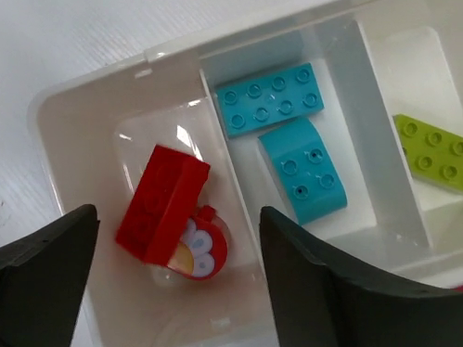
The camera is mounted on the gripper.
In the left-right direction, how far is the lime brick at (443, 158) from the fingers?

right 16.3 cm

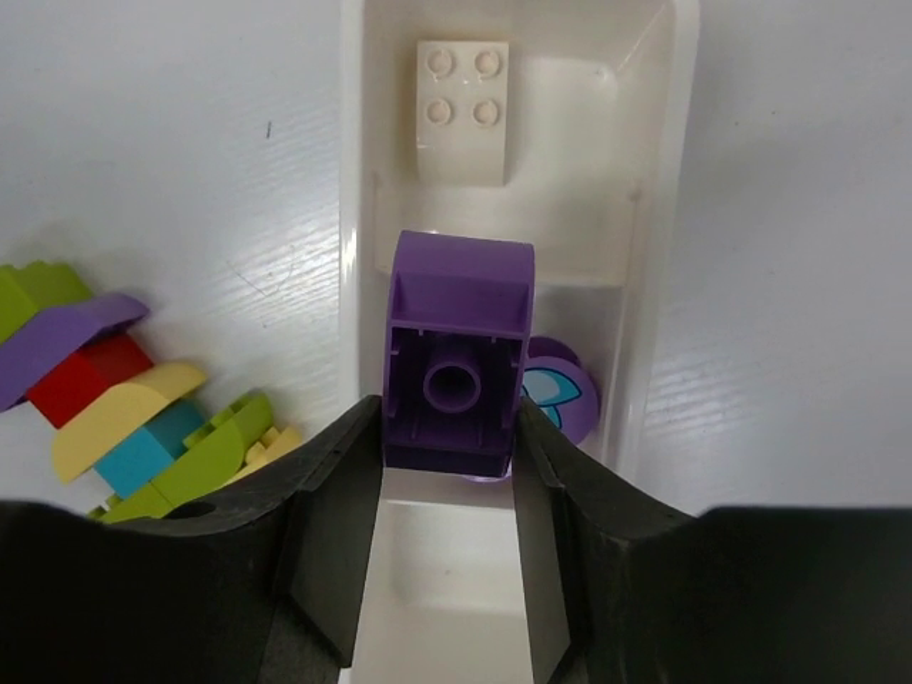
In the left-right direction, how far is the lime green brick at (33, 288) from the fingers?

left 16.5 cm

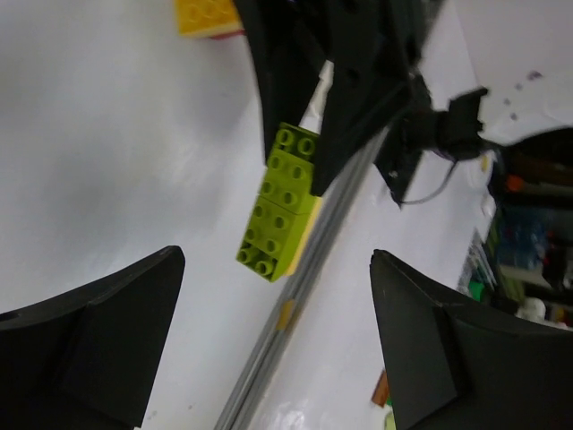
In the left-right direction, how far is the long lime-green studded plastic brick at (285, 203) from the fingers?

right 0.5 cm

